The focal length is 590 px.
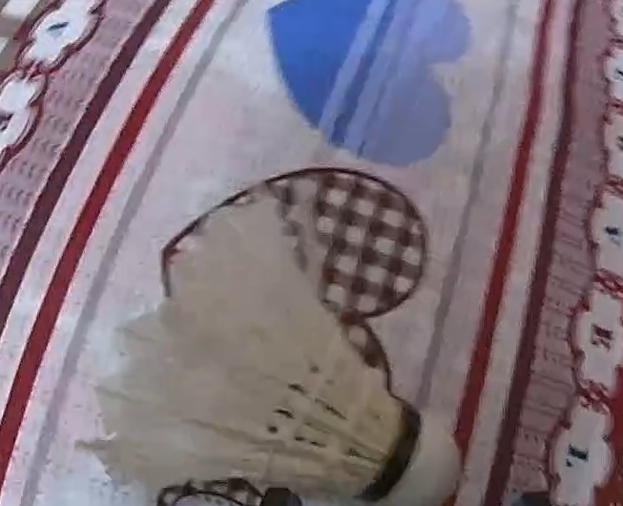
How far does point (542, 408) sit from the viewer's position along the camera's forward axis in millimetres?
158

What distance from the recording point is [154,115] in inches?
6.69

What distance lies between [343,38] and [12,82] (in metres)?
0.110

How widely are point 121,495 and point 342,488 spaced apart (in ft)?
0.186

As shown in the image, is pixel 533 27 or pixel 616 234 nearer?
pixel 616 234

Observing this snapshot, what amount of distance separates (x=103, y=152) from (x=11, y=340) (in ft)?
0.192

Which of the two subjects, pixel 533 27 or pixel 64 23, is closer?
pixel 64 23

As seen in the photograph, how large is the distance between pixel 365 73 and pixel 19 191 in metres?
0.113

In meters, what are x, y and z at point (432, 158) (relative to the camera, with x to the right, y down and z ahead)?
(0.037, -0.031, 0.181)

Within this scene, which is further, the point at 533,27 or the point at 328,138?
the point at 533,27

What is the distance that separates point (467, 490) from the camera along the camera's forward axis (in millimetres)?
147

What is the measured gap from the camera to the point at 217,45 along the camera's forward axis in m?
0.182

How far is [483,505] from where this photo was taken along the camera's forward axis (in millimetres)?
146

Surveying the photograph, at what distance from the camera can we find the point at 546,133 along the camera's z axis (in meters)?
0.192

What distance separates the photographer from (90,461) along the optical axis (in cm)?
13.5

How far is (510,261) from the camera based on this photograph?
173 mm

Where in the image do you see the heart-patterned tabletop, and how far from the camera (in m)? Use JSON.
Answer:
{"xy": [62, 235], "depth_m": 0.153}

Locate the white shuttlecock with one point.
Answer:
[274, 389]

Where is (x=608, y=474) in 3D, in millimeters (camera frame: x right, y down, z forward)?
(91, 67, 154)
